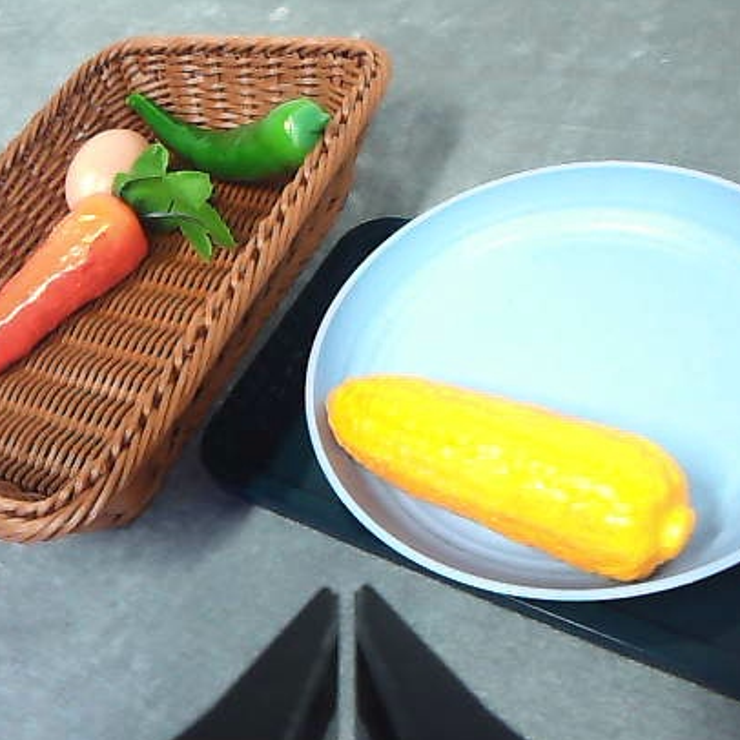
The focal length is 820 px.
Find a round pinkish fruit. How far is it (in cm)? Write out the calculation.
Pixel: (104, 161)
Opposite edges: (65, 202), (132, 129)
Span in pixels = sqrt((132 - 65)^2 + (202 - 129)^2) = 99 px
Actual span ≈ 5.2 cm
Distance from the camera = focal length * actual span / span in pixels = 820 * 5.2 / 99 = 43.1 cm
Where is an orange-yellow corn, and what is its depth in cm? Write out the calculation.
Pixel: (511, 471)
Opposite edges: (327, 418), (692, 527)
Span in pixels = sqrt((692 - 327)^2 + (527 - 418)^2) = 381 px
Actual span ≈ 12.9 cm
Distance from the camera = focal length * actual span / span in pixels = 820 * 12.9 / 381 = 27.8 cm
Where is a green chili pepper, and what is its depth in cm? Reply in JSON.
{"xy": [237, 143], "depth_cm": 40.6}
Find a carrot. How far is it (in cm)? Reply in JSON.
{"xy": [26, 308], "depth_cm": 38.6}
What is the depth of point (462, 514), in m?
0.28
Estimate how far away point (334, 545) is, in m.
0.31
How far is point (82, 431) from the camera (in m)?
0.36
